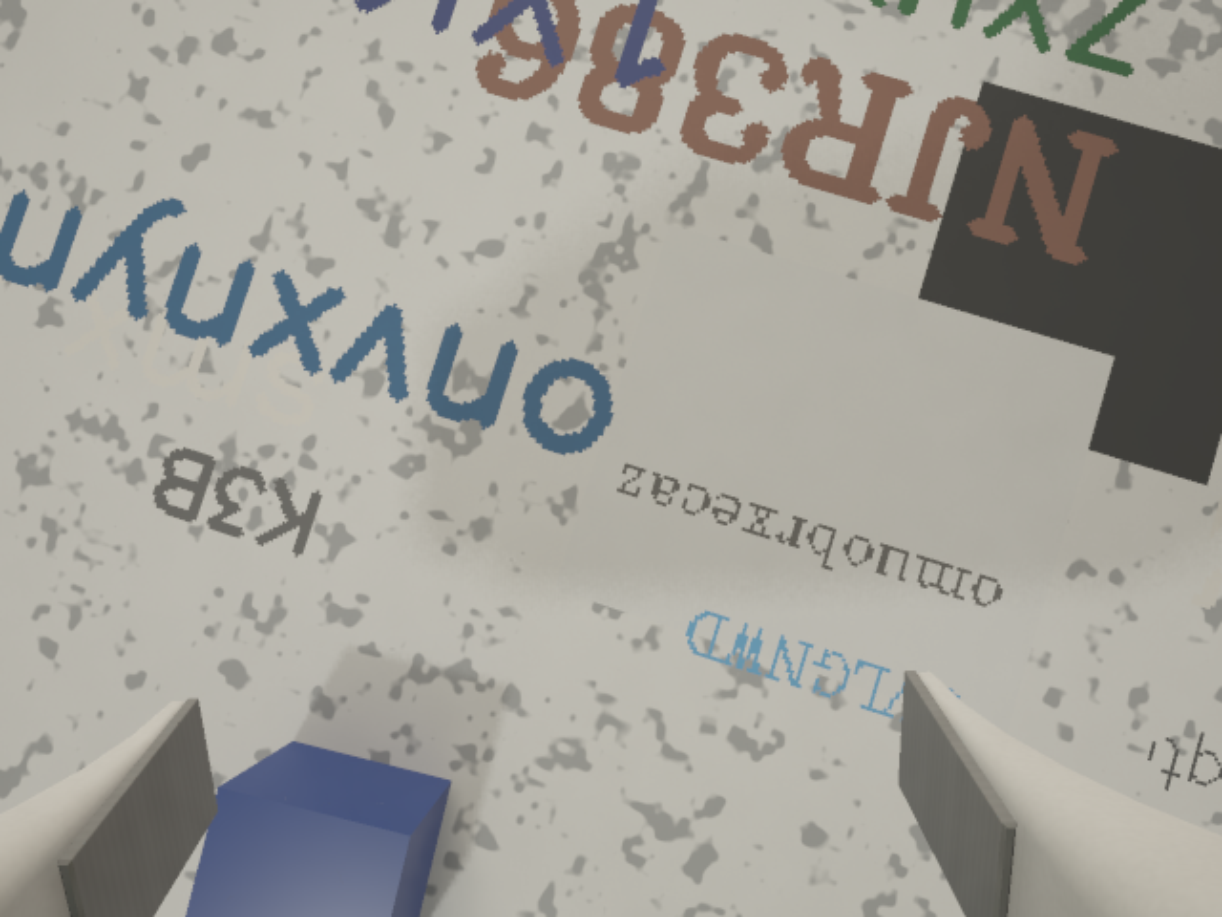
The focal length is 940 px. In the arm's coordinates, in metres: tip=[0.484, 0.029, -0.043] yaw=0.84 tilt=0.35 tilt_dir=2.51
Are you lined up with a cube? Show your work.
Cube: pixel (319, 839)
Spot straight below the gripper: (583, 672)
Gap right in the picture ~ -0.040 m
Gap up in the picture ~ -0.020 m
Picture right, in the arm's axes = (cos(yaw), sin(yaw)) = (cos(0.84), sin(0.84)) = (0.667, 0.745)
Picture up, in the arm's axes = (-sin(yaw), cos(yaw)) = (-0.745, 0.667)
Move = gap right * picture right + gap up * picture up = -0.040 * (0.667, 0.745) + (-0.020) * (-0.745, 0.667) = (-0.012, -0.043) m
New position = tip + move = (0.484, 0.029) + (-0.012, -0.043) = (0.472, -0.014) m
Distance to move = sqrt((-0.012)**2 + (-0.043)**2) = 0.045 m
Lined up (within 0.02 m)? 0.045 >= 0.02, so no
